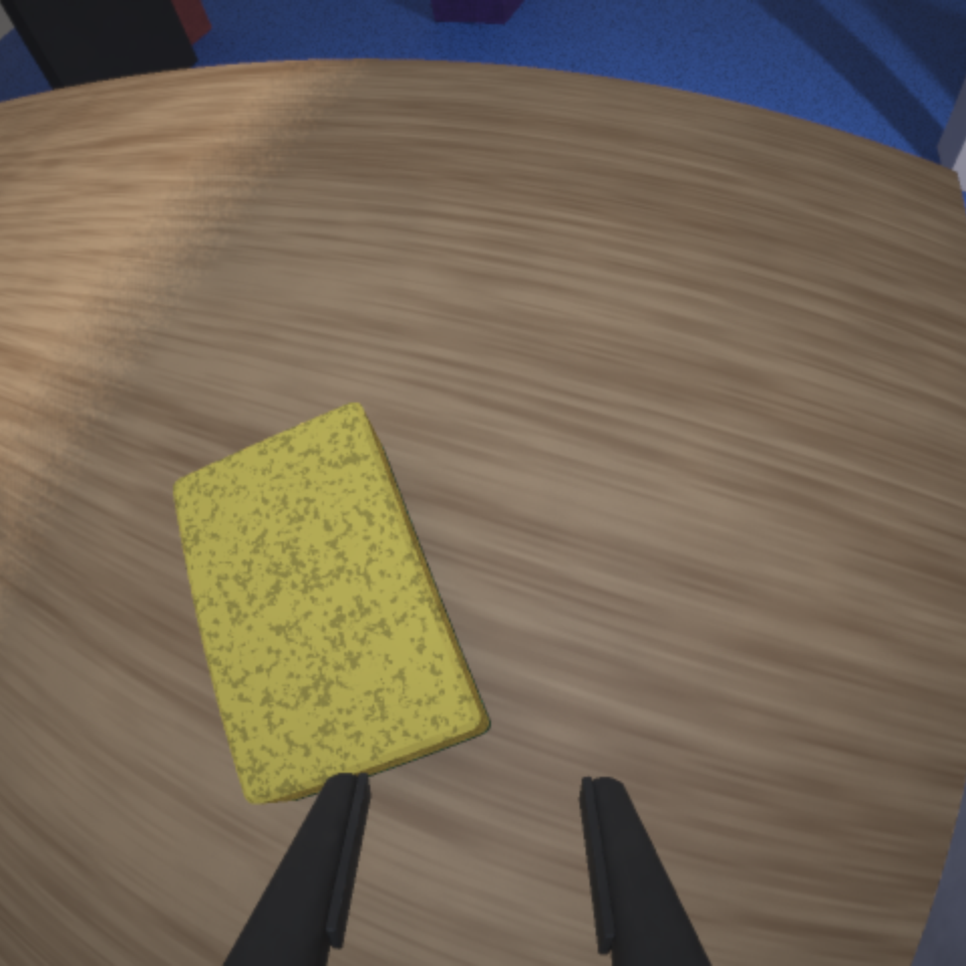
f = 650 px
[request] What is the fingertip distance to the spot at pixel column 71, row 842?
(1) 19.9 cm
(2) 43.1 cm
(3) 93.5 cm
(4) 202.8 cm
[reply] 1
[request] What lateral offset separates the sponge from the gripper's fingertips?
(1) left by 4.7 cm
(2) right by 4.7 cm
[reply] 1
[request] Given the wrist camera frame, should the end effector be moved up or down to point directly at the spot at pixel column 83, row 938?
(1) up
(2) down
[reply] 2
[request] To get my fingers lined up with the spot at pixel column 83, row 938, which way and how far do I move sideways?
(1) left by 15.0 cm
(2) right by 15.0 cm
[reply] 1
